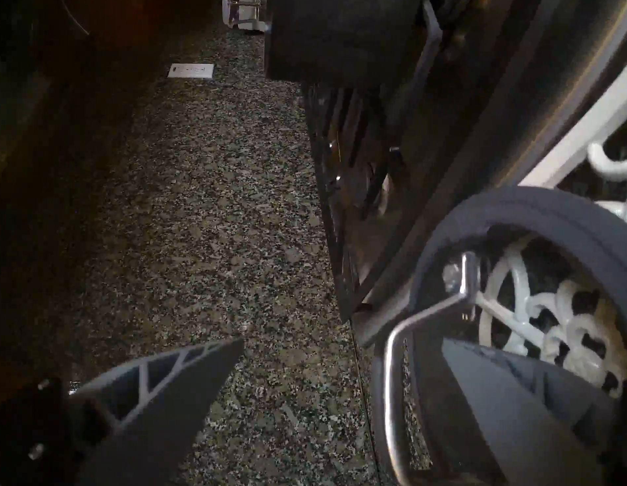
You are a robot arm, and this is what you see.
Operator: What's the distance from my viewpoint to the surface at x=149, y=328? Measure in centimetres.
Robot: About 44.8 cm.
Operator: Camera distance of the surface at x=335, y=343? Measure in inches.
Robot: About 18.5 in.
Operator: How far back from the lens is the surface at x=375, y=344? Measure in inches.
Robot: About 15.3 in.
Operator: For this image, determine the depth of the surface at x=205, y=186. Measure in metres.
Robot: About 0.606 m.
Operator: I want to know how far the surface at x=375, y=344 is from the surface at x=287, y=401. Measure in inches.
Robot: About 5.7 in.
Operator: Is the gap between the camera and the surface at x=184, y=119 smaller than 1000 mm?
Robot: Yes.
